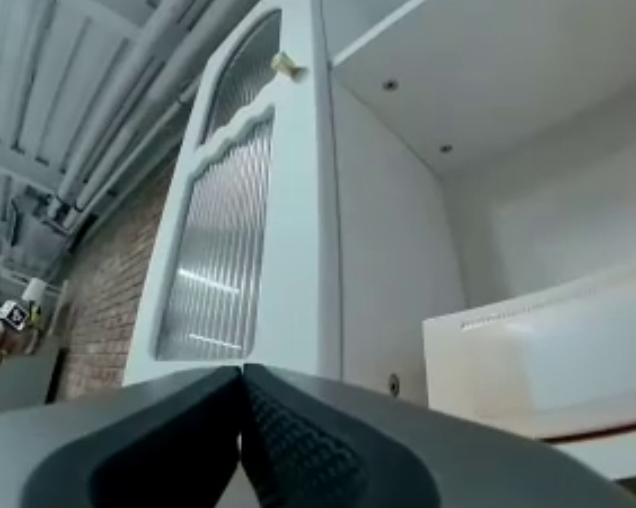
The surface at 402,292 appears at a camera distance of 274 millimetres.
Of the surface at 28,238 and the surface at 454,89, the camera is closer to the surface at 454,89.
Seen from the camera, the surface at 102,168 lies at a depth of 1817 millimetres.
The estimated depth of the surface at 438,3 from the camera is 244 millimetres.
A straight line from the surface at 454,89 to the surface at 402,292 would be 220 millimetres long.
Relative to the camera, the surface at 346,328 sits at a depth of 204 millimetres.
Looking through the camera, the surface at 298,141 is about 268 millimetres away.
